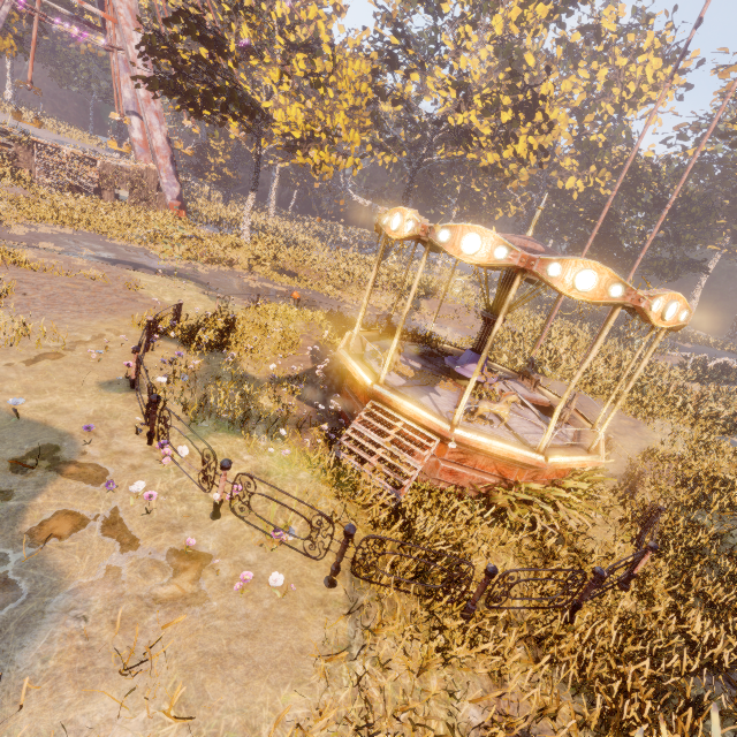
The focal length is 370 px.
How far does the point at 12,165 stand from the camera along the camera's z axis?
2628 centimetres

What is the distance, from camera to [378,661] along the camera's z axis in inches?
168

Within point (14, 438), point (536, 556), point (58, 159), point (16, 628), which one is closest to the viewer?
point (16, 628)

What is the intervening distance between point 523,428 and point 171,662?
8.08 meters

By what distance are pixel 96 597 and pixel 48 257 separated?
1476 cm

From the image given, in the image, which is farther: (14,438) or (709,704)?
(14,438)

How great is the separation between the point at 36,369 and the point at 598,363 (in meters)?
22.3

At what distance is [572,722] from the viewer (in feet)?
14.0

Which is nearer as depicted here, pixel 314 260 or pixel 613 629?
pixel 613 629

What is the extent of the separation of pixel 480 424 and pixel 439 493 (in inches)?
72.3

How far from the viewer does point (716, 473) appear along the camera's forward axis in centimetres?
1083

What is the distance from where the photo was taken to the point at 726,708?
4930mm

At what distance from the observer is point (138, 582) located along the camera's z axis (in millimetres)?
4402

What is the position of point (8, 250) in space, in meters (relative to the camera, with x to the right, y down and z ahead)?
(-12.73, -4.17, 13.03)

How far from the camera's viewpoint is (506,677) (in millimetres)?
4895

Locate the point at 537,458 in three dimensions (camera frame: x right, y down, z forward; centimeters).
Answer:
(346, 185, 755)

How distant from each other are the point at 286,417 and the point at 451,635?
5.90 metres

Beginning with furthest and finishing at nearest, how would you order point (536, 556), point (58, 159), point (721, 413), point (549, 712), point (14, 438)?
point (58, 159) > point (721, 413) > point (536, 556) > point (14, 438) > point (549, 712)

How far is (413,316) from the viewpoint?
1105 inches

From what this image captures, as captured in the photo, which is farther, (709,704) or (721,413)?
(721,413)

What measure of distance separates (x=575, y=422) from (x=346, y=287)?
21.3 m

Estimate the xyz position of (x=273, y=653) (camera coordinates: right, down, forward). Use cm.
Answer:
(-107, 322, 416)

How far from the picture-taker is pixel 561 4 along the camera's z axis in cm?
3350
